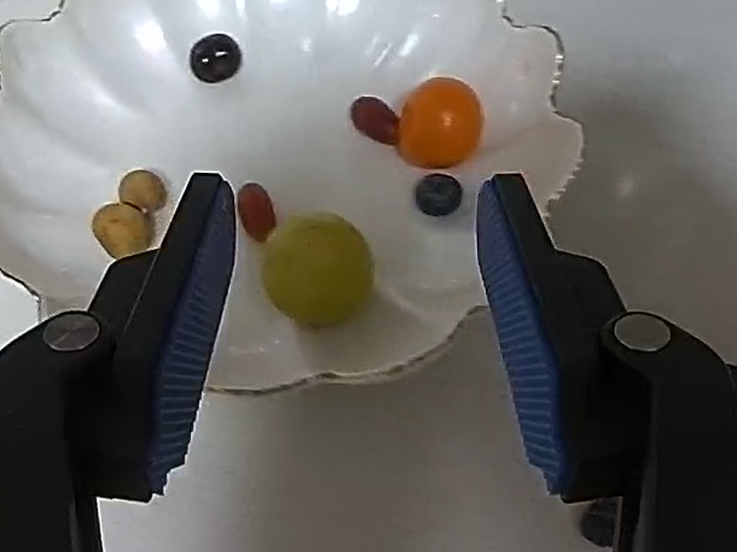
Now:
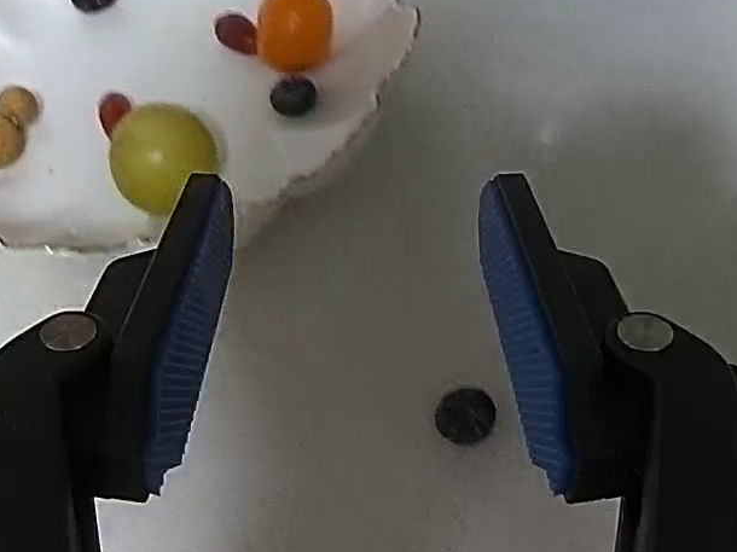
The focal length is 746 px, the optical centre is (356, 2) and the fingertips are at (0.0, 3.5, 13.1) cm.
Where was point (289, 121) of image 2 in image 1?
[435, 222]
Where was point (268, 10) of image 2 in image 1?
[418, 105]
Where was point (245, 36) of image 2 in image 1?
[385, 125]
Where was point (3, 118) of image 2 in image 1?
[131, 208]
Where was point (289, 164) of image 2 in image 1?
[442, 274]
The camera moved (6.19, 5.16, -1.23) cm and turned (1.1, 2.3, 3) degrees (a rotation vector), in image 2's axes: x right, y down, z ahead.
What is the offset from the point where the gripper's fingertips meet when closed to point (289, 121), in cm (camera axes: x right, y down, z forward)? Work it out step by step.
Match in image 1: (435, 222)
Lens distortion: small
Without the rotation = (435, 222) rotated by (-1.1, -2.3, -3) degrees = (417, 233)
Disparity in x = 417 - 289 = 128 px
Pixels from centre = 417 - 356 = 61 px
Depth = (focal length * move right - pixels from centre * move ahead) / disparity = (746 * 6.19 - 61 * (-1.23)) / 128 = (4617.74 - (-75.03)) / 128 = 4692.77 / 128 = 36.7 cm
Right of the camera = (x - centre x) * depth / focal length = (289 - 356) * 36.7 / 746 = -3.3 cm
Down from the camera = (y - centre y) * depth / focal length = (121 - 2) * 36.7 / 746 = 5.9 cm
From the fingertips = (right, down, depth) - fingertips = (-3.3, 5.9, 36.7) - (0.0, 3.5, 13.1) = (-3.3, 2.4, 23.6) cm
Between the fingers? no
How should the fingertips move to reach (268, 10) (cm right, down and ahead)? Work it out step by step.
Match in image 1: (418, 105)
Lens distortion: small
Without the rotation = (418, 105) rotated by (-1.1, -2.3, -3) degrees = (394, 117)
Disparity in x = 394 - 268 = 126 px
Pixels from centre = 394 - 356 = 38 px
Depth = (focal length * move right - pixels from centre * move ahead) / disparity = (746 * 6.19 - 38 * (-1.23)) / 126 = (4617.74 - (-46.74)) / 126 = 4664.48 / 126 = 37.0 cm
Right of the camera = (x - centre x) * depth / focal length = (268 - 356) * 37.0 / 746 = -4.4 cm
Down from the camera = (y - centre y) * depth / focal length = (10 - 2) * 37.0 / 746 = 0.4 cm
From the fingertips = (right, down, depth) - fingertips = (-4.4, 0.4, 37.0) - (0.0, 3.5, 13.1) = (-4.4, -3.1, 23.9) cm
Between the fingers? no
